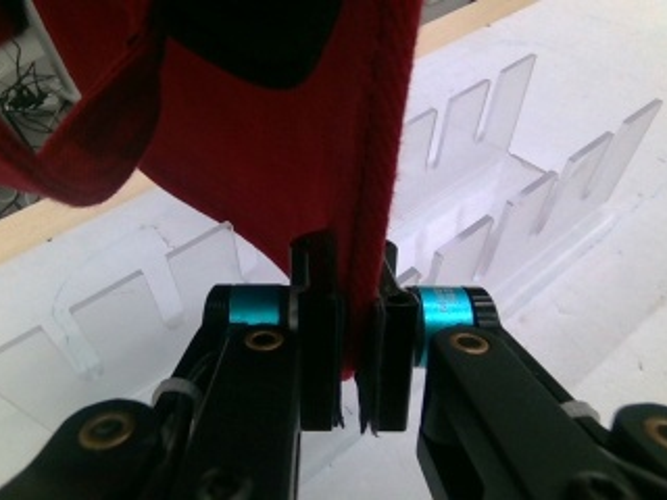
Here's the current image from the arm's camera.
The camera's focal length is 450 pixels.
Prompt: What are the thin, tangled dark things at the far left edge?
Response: Cables or wires

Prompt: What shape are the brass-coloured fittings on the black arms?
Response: Round, like rings

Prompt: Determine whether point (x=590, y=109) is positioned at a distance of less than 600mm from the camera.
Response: Yep.

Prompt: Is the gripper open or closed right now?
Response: It is closed, with its fingers pinching what is between them.

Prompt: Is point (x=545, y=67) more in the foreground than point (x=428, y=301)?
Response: Nope.

